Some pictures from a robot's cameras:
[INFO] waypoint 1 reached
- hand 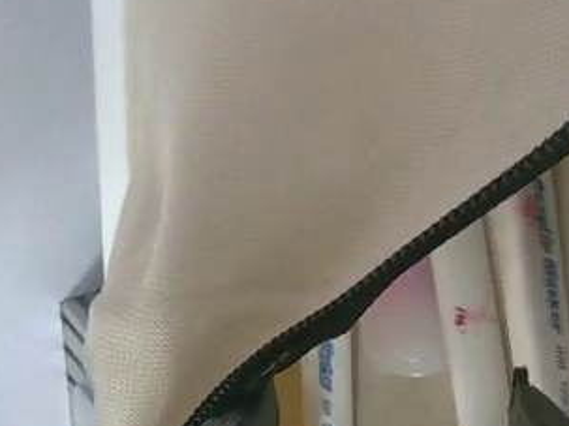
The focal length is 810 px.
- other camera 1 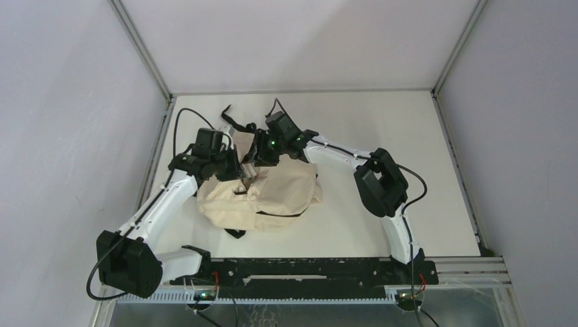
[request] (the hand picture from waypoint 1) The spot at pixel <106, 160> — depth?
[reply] 49.1 cm
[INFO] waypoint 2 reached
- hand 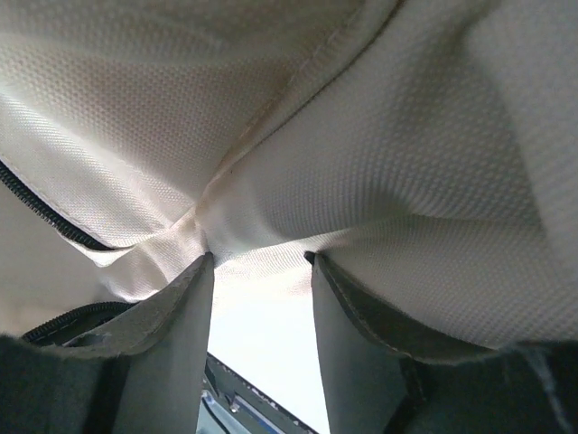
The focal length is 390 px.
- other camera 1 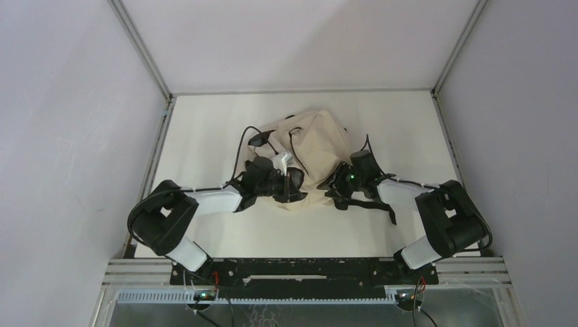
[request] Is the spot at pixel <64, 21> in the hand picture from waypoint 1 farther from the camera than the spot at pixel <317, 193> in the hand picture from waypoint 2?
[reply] Yes
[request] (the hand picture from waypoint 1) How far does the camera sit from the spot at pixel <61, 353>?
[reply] 69.3 cm
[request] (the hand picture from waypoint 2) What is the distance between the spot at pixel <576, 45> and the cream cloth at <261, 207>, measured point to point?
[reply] 8.6 cm
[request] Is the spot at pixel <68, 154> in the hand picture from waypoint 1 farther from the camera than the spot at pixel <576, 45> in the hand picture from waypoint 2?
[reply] Yes
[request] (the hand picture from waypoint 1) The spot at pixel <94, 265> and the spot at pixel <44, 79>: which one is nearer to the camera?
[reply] The spot at pixel <44, 79>
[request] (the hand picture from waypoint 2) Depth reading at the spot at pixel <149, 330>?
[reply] 7.7 cm
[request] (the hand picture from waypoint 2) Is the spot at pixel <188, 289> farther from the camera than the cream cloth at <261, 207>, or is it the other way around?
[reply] The cream cloth at <261, 207>
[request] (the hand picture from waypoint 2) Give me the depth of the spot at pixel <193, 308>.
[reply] 10.3 cm
